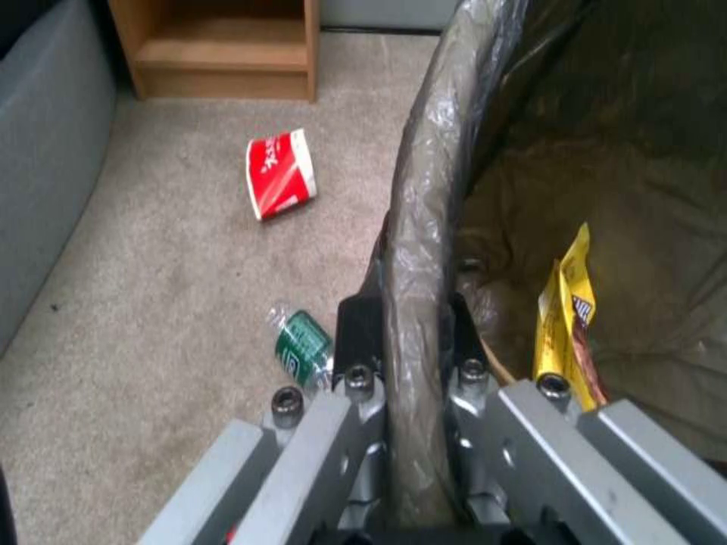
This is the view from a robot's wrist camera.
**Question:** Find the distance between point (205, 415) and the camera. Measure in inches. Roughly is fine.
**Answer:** 18 in

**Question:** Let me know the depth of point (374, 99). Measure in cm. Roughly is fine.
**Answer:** 86 cm

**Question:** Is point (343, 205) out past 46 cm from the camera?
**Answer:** yep

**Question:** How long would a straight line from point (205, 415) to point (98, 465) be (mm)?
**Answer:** 118 mm

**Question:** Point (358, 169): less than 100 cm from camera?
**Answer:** yep

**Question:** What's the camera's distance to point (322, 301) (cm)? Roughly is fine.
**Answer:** 55 cm

